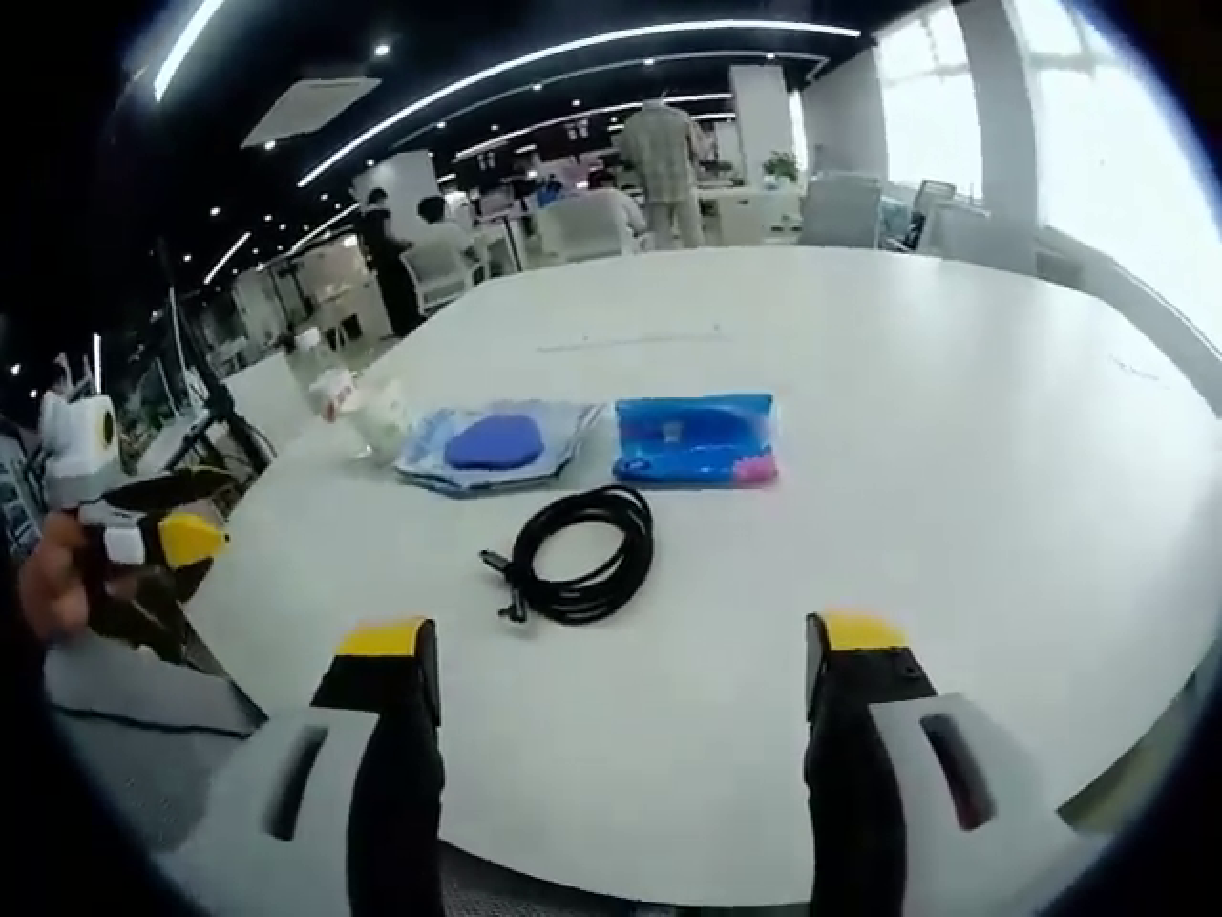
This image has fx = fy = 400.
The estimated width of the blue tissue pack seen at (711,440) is 0.071 m.
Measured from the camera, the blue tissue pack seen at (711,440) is 0.321 m away.
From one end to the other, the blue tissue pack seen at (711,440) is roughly 0.123 m.
